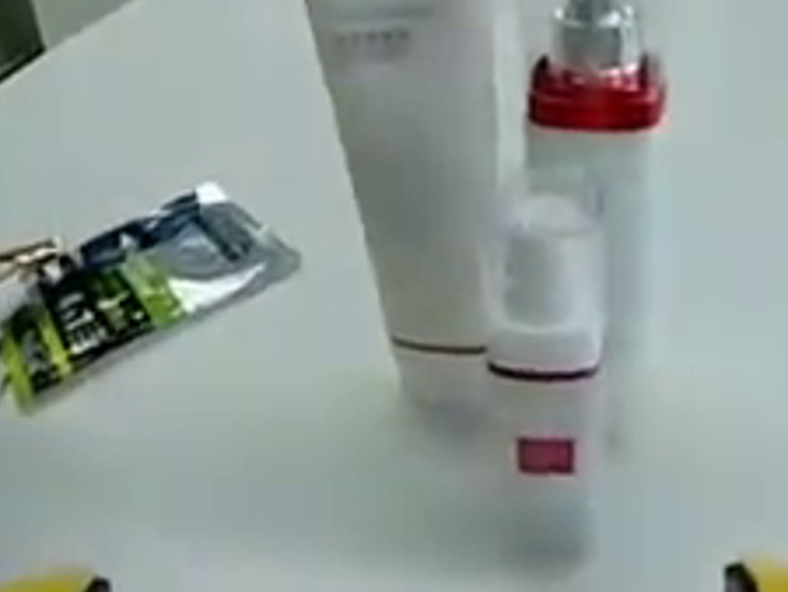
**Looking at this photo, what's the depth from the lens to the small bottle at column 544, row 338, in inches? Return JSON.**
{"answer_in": 6.5}

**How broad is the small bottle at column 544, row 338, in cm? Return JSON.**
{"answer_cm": 2.7}

